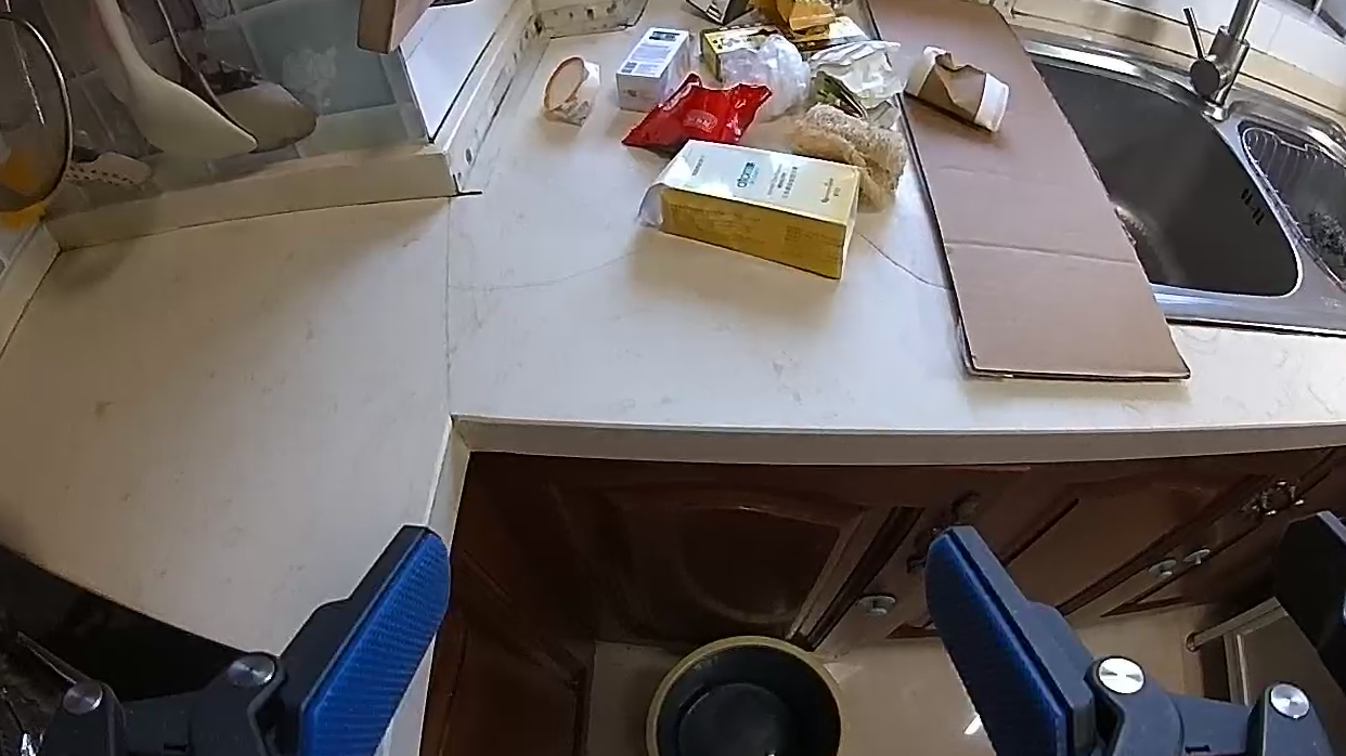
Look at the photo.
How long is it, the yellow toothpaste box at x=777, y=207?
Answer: 11.9 cm
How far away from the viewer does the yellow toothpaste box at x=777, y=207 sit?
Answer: 37.9 cm
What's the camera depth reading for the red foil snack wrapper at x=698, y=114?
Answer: 44.2 cm
